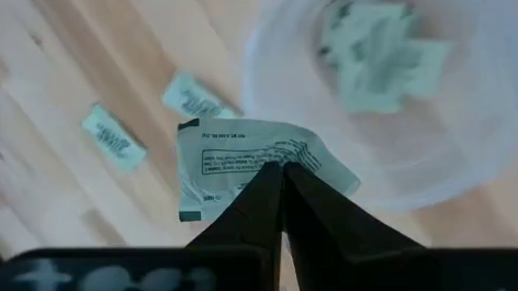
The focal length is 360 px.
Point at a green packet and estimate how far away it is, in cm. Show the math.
Position in the image: (117, 146)
Endpoints: (89, 116), (136, 163)
Span in the image = √((136 - 89)² + (163 - 116)²) = 66 px
True span ≈ 5.8 cm
Depth = focal length · true span / span in the image = 360 · 5.8 / 66 = 31.6 cm
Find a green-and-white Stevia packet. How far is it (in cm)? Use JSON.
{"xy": [225, 147], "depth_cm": 11.0}
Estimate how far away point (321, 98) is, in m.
0.231
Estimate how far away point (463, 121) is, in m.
0.206
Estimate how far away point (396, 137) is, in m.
0.223
